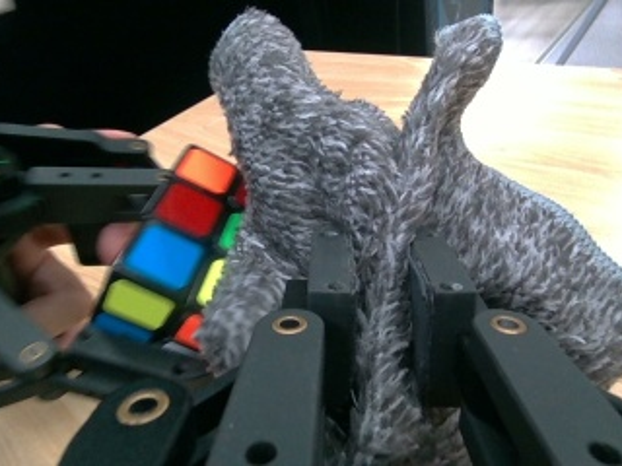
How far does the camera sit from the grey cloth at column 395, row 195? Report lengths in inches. approximately 3.7 inches
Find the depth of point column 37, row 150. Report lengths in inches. approximately 6.5 inches
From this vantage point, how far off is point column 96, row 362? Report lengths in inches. approximately 4.7 inches
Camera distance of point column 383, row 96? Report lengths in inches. approximately 18.5 inches
